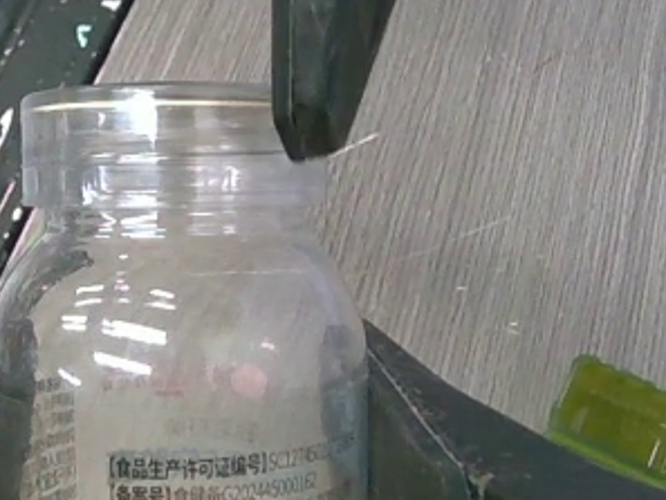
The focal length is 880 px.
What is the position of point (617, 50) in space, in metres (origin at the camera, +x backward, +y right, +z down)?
(-0.382, 0.115, -0.082)

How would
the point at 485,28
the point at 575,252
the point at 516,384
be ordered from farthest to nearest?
the point at 485,28 → the point at 575,252 → the point at 516,384

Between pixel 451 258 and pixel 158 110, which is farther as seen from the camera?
pixel 451 258

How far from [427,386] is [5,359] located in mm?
51

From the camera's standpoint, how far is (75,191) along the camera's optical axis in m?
0.10

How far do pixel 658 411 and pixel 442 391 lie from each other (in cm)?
21.0

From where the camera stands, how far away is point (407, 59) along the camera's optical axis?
1.255 feet

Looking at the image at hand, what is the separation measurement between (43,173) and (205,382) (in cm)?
3.2

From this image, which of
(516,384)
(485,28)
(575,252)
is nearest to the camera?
(516,384)

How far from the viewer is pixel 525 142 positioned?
0.36 m

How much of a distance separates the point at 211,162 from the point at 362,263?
247 millimetres

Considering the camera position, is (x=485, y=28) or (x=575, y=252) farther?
(x=485, y=28)

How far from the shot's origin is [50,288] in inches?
3.95

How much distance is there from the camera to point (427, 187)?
357mm

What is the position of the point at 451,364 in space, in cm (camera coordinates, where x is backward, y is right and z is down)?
(-32.6, 4.1, 4.1)

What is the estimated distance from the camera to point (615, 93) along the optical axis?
37.3cm

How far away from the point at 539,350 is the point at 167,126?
253 millimetres

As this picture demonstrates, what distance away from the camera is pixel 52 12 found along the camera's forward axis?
397mm

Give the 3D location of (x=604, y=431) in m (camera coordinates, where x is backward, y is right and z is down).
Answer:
(-0.296, 0.084, 0.057)

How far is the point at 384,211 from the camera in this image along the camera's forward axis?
352 mm

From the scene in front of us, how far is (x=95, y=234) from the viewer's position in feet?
0.32

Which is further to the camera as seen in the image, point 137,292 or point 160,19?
point 160,19

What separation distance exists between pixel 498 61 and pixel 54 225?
12.04 inches
